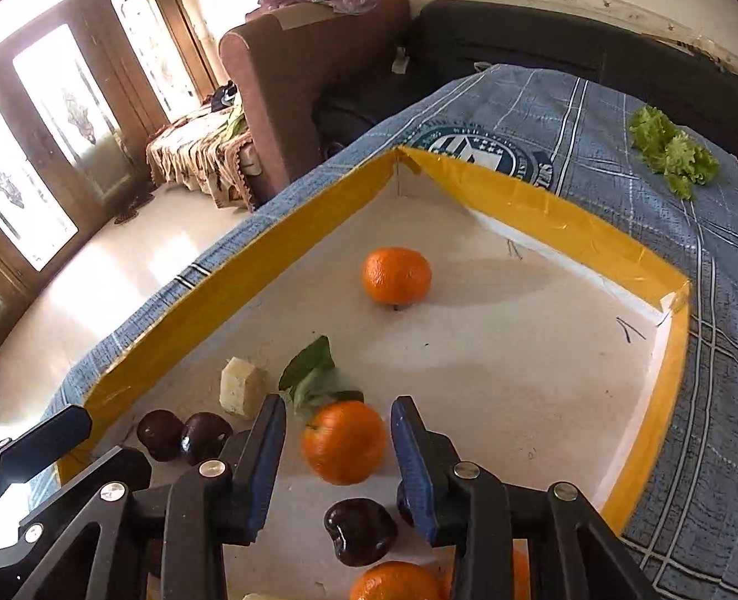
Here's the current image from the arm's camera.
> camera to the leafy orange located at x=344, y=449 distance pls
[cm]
about 12.1 centimetres
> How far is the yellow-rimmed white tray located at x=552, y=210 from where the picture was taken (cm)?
about 18.7 centimetres
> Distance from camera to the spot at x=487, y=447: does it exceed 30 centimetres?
no
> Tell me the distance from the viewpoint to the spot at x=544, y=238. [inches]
about 8.0 inches
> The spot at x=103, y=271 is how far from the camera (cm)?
about 172.2 centimetres
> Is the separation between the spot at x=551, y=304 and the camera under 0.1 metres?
no
